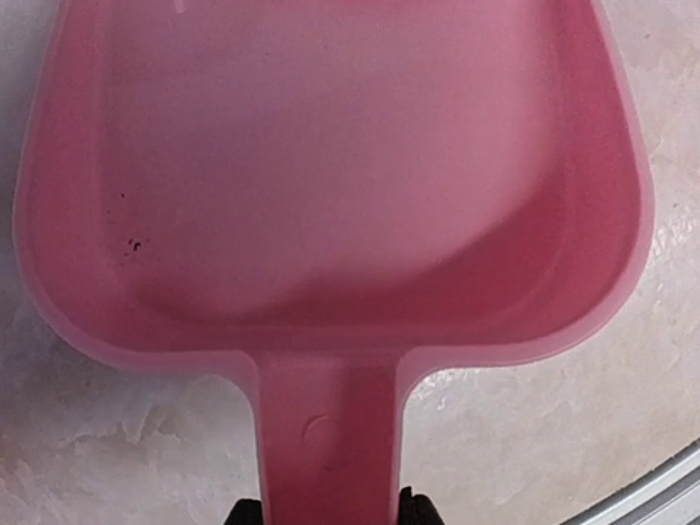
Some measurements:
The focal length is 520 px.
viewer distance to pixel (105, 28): 126 mm
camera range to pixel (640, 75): 163 mm
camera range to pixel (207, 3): 127 mm
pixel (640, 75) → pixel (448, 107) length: 97 mm
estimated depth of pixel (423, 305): 118 mm
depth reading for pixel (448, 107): 124 mm
